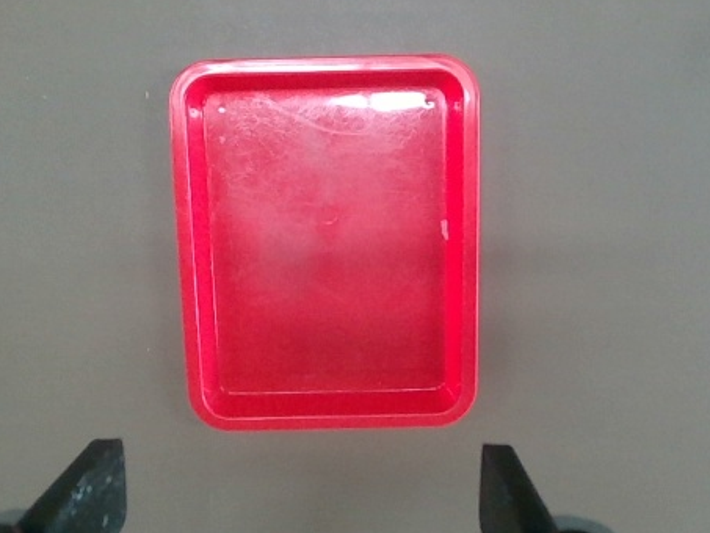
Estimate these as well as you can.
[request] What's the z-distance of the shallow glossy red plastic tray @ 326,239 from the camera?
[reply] About 56.2 cm.
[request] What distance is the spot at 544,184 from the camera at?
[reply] About 55.6 cm.
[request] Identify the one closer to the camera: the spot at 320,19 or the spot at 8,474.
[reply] The spot at 320,19.
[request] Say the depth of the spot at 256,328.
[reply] About 57.8 cm.
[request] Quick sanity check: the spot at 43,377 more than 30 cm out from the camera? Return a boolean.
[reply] True
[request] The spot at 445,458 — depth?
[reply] About 60.7 cm.
